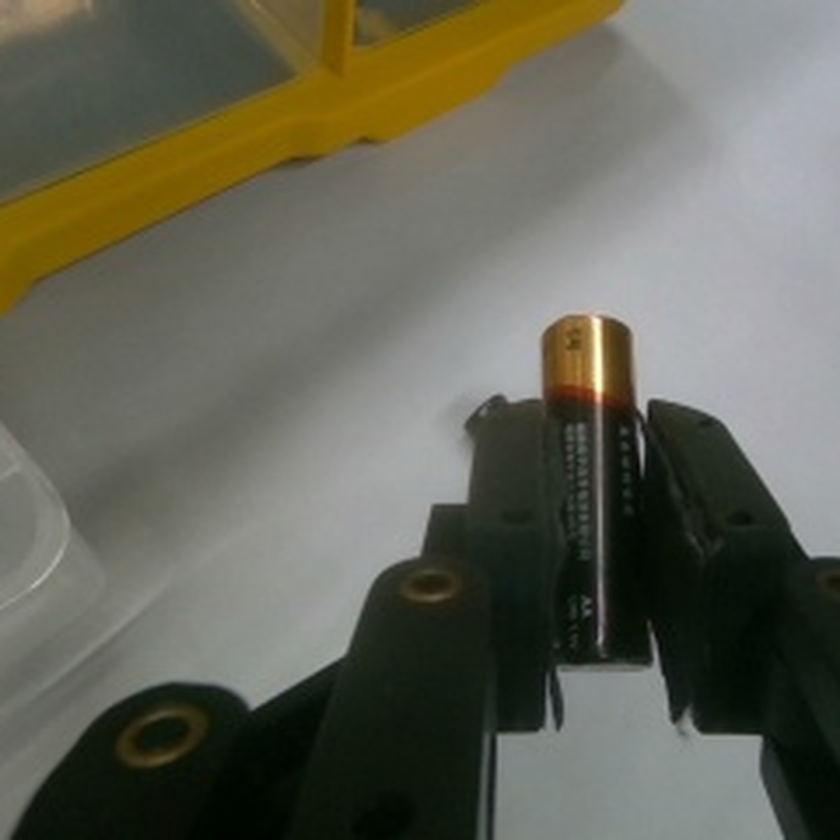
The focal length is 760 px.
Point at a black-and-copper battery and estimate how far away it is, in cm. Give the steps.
Pixel: (586, 341)
Edge pixels: (585, 315), (604, 665)
Size in pixels = √((604 − 585)² + (665 − 315)²) = 351 px
Actual size ≈ 4.2 cm
Distance from the camera = focal length × actual size / size in pixels = 760 × 4.2 / 351 = 9.1 cm
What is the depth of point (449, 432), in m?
0.20
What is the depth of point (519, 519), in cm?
7.6
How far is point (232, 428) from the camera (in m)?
0.19
